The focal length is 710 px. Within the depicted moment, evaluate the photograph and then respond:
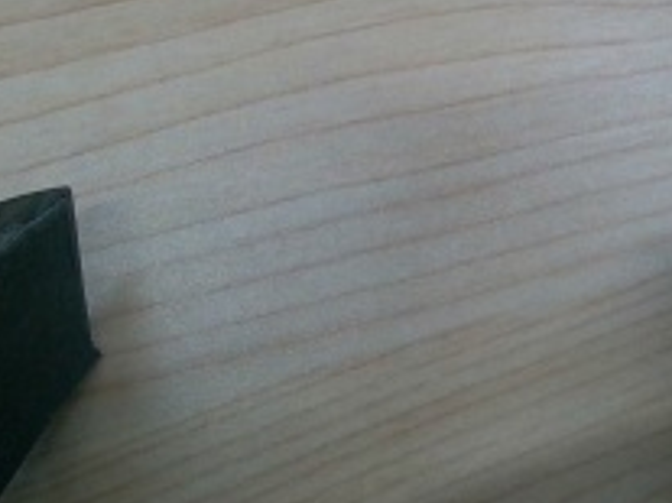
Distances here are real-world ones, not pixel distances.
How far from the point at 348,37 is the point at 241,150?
28 millimetres

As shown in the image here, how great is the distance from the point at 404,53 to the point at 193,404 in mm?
66

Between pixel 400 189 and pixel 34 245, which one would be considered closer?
pixel 34 245

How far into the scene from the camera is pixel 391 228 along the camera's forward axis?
0.107 meters

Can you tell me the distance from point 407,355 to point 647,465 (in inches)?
1.39

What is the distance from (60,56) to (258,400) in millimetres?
68

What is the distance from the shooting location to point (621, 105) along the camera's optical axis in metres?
0.114

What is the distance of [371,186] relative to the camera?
11.0 cm

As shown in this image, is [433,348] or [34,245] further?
[433,348]

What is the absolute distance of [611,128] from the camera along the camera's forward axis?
0.113m

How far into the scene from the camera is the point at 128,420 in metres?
0.099

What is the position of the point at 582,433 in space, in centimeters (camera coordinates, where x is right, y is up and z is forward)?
(3.4, -2.5, 9.7)

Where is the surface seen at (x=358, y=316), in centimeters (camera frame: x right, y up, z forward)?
(0.3, -0.9, 10.3)

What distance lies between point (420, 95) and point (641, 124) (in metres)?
0.036

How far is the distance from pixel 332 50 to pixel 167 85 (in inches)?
1.12

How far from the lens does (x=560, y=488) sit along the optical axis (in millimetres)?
95

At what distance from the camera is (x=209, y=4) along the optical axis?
0.122 metres

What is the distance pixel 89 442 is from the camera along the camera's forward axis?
0.098 meters

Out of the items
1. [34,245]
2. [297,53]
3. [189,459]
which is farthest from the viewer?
[297,53]

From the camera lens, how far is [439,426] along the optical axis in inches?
3.85

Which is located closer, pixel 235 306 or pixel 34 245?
pixel 34 245

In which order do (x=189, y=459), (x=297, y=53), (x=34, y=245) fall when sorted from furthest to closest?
(x=297, y=53) → (x=189, y=459) → (x=34, y=245)

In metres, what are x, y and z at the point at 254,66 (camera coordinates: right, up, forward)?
(-0.014, 0.031, 0.118)
